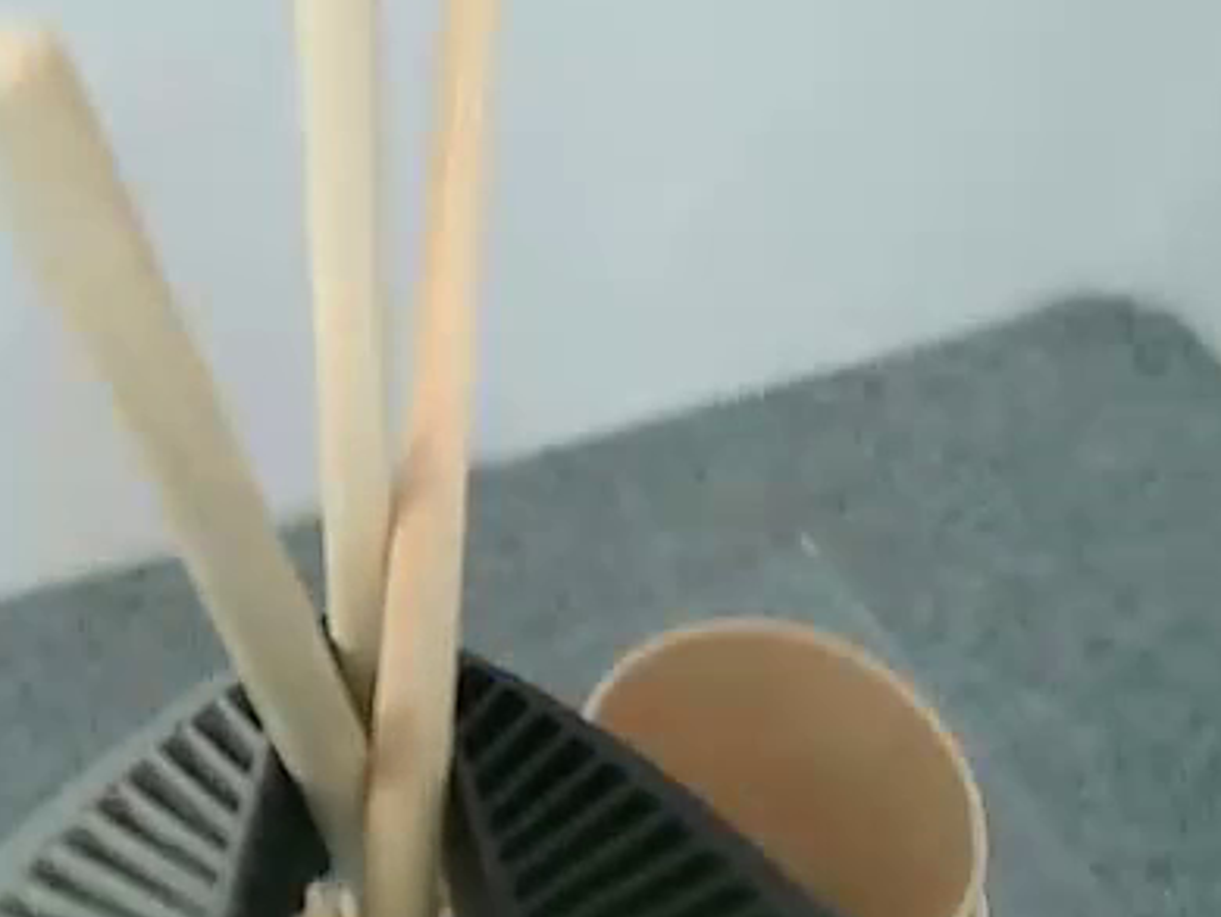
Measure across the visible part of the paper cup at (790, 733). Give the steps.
Real size ≈ 7.6 cm
Opposite edges: (670, 630), (988, 903)
Apparent size = sqrt((988 - 670)^2 + (903 - 630)^2) = 419 px
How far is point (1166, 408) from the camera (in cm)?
69.1
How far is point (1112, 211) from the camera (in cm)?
70.8
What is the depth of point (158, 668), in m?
0.51
